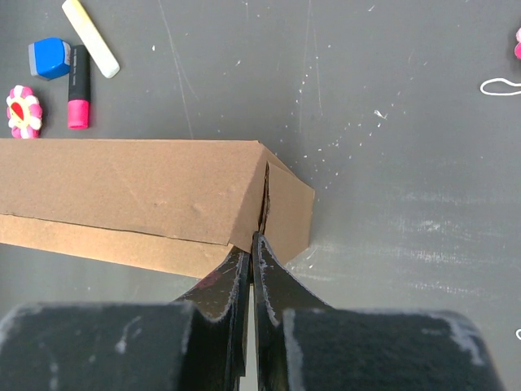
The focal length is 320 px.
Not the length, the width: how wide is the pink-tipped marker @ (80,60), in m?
Around 0.024 m across.

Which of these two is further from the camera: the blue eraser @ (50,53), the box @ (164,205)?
Looks like the blue eraser.

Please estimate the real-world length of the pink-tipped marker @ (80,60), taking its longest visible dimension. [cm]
About 10.6 cm, I think.

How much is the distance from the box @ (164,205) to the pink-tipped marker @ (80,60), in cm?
My estimate is 35.2 cm.

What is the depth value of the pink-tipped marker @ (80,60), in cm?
Roughly 39.7 cm from the viewpoint.

